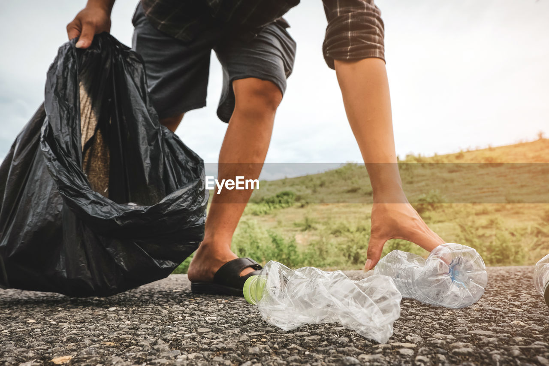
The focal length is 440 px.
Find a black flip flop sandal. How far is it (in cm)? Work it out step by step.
Position in the image: (227, 278)
Edges: (193, 293), (260, 264)
Span in pixels = sqrt((260 - 193)^2 + (293 - 264)^2) = 73 px
Physical span: about 13.3 cm
Depth = focal length * physical span / span in pixels = 440 * 13.3 / 73 = 80.2 cm
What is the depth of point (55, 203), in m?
0.706
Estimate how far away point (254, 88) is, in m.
0.884
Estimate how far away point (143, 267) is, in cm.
70.3
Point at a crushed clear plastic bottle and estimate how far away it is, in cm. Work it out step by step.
Position in the image: (325, 300)
Edges: (243, 288), (399, 311)
Span in pixels = sqrt((399 - 243)^2 + (311 - 288)^2) = 158 px
Physical span: about 20.0 cm
Depth = focal length * physical span / span in pixels = 440 * 20.0 / 158 = 55.7 cm
